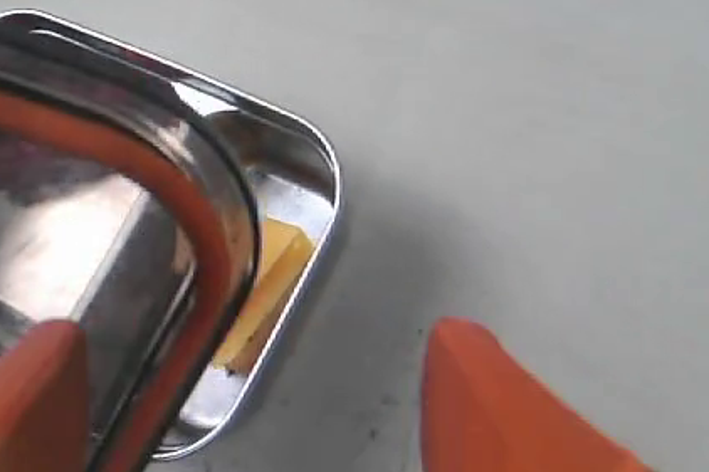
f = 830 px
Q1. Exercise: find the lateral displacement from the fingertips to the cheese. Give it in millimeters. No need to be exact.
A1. right by 11 millimeters

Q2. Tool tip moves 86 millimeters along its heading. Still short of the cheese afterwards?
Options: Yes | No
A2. Yes

